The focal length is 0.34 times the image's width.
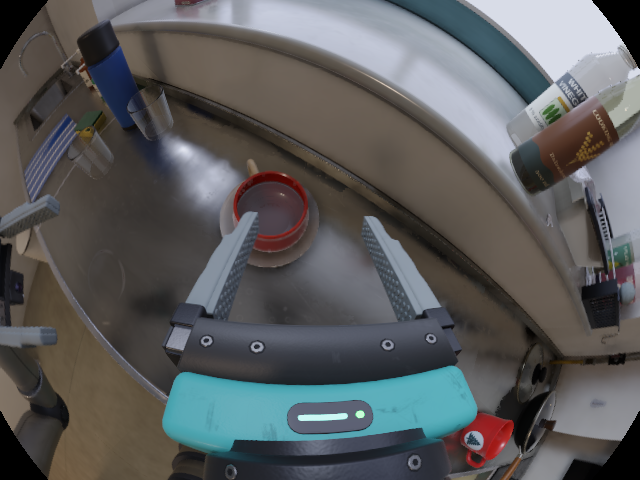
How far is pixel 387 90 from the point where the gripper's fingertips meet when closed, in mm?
160

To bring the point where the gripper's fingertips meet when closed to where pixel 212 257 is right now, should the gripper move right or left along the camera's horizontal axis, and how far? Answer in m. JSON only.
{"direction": "left", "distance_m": 0.049}

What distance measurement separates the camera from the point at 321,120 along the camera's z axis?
28.6cm

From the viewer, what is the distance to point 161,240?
0.286m

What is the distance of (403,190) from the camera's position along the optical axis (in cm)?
32.6

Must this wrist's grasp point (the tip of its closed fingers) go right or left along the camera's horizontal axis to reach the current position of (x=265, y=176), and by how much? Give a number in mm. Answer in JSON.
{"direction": "left", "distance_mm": 65}

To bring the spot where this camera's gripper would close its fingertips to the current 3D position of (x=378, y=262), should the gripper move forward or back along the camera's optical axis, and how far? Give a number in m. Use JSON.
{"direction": "back", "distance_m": 0.037}

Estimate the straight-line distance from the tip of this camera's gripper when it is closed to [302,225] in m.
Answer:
0.106

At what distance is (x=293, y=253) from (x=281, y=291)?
0.192ft

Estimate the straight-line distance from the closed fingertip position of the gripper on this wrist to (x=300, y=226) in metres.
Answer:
0.100

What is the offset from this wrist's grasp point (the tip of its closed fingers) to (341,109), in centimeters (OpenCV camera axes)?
(3.5, -15.9, 8.4)

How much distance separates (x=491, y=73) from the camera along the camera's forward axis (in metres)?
0.348

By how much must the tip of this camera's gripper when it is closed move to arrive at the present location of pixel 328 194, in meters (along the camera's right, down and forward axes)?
(0.021, -0.065, 0.198)

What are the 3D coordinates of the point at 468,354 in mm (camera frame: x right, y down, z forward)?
(314, 242, 342)

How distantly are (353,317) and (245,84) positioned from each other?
16.17 inches

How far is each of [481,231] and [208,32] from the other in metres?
0.515

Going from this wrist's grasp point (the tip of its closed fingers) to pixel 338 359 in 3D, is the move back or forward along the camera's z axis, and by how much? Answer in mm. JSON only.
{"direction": "back", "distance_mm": 116}

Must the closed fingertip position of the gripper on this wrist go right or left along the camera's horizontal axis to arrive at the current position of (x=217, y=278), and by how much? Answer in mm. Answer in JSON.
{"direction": "left", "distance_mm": 39}

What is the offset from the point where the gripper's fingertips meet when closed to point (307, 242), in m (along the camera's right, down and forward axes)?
(-0.011, 0.016, 0.148)

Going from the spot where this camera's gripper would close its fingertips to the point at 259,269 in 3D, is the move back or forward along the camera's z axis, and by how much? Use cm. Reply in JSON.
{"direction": "forward", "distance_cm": 14.2}
